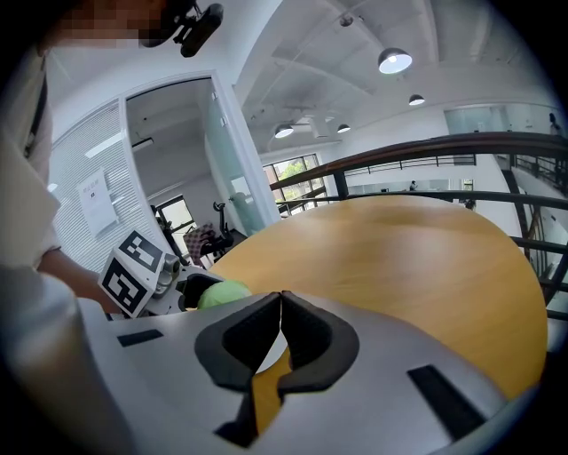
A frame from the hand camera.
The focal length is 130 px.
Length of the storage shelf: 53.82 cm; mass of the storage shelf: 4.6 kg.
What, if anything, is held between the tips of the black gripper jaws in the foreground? Nothing; the tips are closed together.
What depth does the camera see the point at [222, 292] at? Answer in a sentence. Relative to the camera, the point at [222, 292] sits at a depth of 7.0 inches.
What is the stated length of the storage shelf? The stated length of the storage shelf is 53.82 cm.
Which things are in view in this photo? A round wooden table, a gripper, a rounded green object, a person, a dark railing, a glass door and ceiling lamps are in view.
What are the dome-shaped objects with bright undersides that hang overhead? Ceiling lamps.
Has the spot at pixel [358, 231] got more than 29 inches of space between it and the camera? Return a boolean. False
